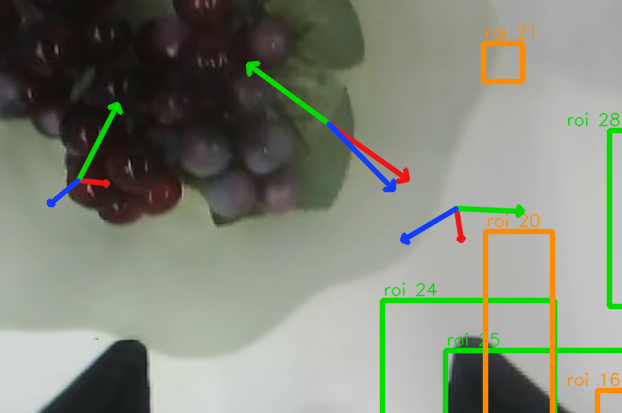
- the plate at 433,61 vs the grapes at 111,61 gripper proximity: grapes
